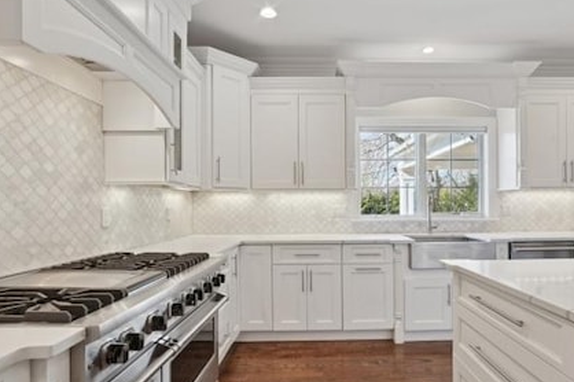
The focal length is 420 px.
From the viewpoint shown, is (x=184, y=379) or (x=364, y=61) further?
(x=364, y=61)

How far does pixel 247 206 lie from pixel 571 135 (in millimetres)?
3317

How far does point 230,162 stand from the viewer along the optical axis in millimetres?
3889

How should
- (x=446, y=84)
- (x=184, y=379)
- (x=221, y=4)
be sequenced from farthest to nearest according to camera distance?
(x=446, y=84) > (x=221, y=4) > (x=184, y=379)

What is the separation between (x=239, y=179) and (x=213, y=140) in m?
0.42

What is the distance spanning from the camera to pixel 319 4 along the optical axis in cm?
320

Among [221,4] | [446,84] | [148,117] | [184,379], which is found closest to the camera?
[184,379]

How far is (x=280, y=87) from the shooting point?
404 cm

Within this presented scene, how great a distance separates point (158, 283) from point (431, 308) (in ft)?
8.70

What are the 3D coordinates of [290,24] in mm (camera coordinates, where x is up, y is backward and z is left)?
(1390, -3563, -41)

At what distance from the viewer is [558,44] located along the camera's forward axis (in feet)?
12.6

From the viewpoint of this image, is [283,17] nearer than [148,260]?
No

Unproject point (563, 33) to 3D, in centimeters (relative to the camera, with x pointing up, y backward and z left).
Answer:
(141, -359, -248)

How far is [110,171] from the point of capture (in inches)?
103

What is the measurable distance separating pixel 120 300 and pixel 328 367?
6.79 feet

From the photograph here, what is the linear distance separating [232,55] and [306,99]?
0.78 m

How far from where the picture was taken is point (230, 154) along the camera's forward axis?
3.89 meters

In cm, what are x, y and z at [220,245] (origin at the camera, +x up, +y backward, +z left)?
(-42, -323, 50)

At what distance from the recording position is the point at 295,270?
11.9 ft

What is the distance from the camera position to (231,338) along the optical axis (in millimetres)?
3301

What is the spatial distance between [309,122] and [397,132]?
1046mm

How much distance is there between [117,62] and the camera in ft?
5.47
